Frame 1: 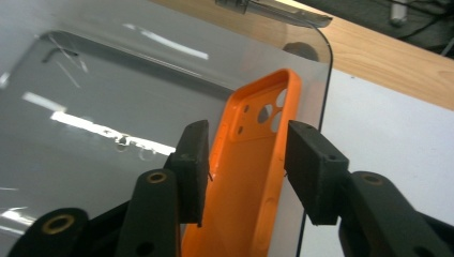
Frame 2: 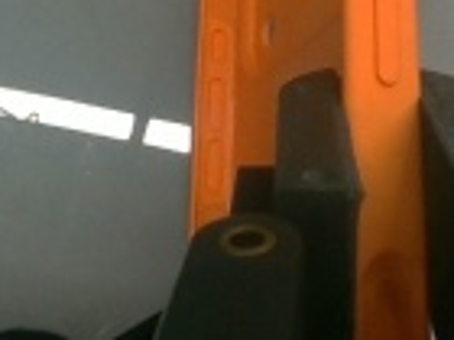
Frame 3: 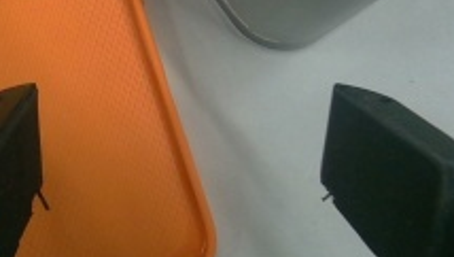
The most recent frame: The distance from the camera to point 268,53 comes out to 16.0 cm.
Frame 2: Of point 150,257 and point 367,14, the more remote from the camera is point 150,257.
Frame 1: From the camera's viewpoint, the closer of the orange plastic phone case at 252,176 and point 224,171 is the orange plastic phone case at 252,176.
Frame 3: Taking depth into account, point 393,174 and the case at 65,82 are 10.6 cm apart.
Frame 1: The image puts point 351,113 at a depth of 23.6 cm.
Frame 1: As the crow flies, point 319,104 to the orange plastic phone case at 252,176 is 6.7 cm.
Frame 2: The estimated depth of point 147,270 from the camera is 16.5 cm.
